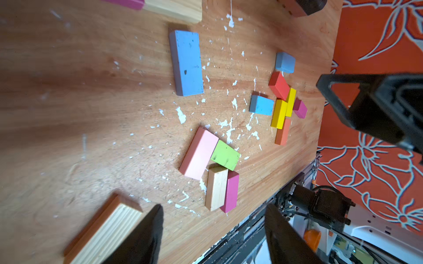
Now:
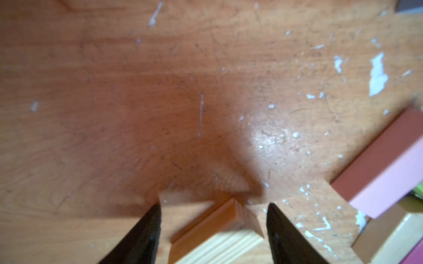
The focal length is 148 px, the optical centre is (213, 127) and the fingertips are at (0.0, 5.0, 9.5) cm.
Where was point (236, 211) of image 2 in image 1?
[120, 201]
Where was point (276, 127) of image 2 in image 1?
[137, 144]
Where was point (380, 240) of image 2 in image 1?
[211, 193]
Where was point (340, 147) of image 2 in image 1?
[176, 149]
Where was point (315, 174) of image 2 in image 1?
[168, 166]
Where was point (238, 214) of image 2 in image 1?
[122, 201]
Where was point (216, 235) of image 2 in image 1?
[112, 215]
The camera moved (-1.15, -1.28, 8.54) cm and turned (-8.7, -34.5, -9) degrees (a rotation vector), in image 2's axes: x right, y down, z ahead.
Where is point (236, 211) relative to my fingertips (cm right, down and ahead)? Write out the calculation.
Match in image 1: (120, 201)
Lens distortion: small
Without the rotation = (120, 201) rotated by (8.7, 34.5, 9) degrees = (214, 159)
Shift in y = 159 − 211 = -52 px
Pixels from centre = 159 − 127 = 32 px
Depth = (focal length × move down − pixels from centre × move ahead) ÷ shift = (148 × (-1.28) − 32 × 8.54) ÷ (-52) = (-189.44 − 273.28) ÷ (-52) = -462.72 ÷ (-52) = 8.9 cm
Right of the camera ≈ 1.3 cm
Down from the camera ≈ 4.7 cm
From the fingertips = (right, down, depth) − fingertips = (1.3, 4.7, 8.9) − (0.0, 5.0, 9.5) = (1.3, -0.3, -0.6) cm
Between the fingers? yes
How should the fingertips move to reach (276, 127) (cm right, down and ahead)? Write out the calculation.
Match in image 1: (137, 144)
Lens distortion: small
Without the rotation = (137, 144) rotated by (8.7, 34.5, 9) degrees = (232, 116)
Shift in x = 232 − 276 = -44 px
Pixels from centre = 232 − 213 = 19 px
Depth = (focal length × move right − pixels from centre × move ahead) ÷ shift = (148 × (-1.15) − 19 × 8.54) ÷ (-44) = (-170.2 − 162.26) ÷ (-44) = -332.46 ÷ (-44) = 7.6 cm
Right of the camera = (x − centre x) × depth ÷ focal length = (276 − 213) × 7.6 ÷ 148 = 3.2 cm
Down from the camera = (y − centre y) × depth ÷ focal length = (127 − 127) × 7.6 ÷ 148 = 0.0 cm
From the fingertips = (right, down, depth) − fingertips = (3.2, 0.0, 7.6) − (0.0, 5.0, 9.5) = (3.2, -5.0, -1.9) cm
Between the fingers? no
